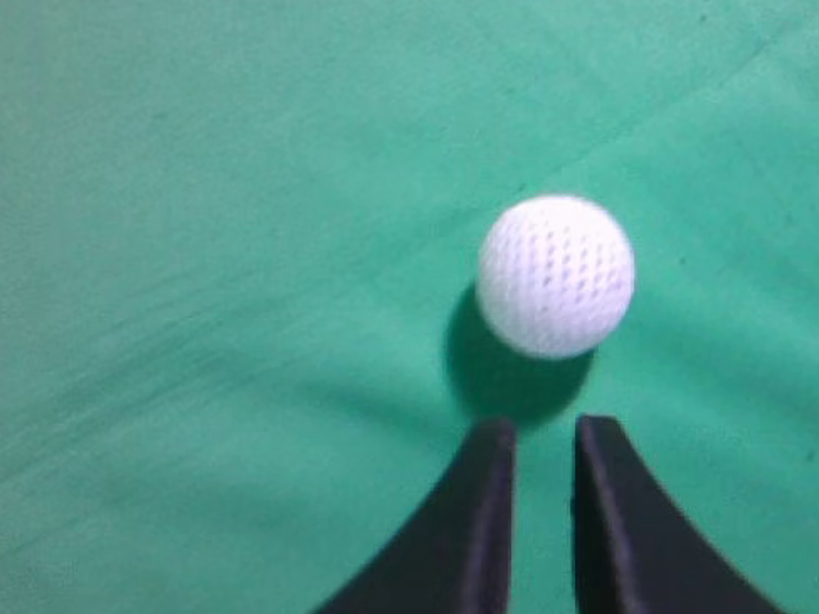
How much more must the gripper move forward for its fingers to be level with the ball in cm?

8.1 centimetres

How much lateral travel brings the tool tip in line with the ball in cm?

right by 0.2 centimetres

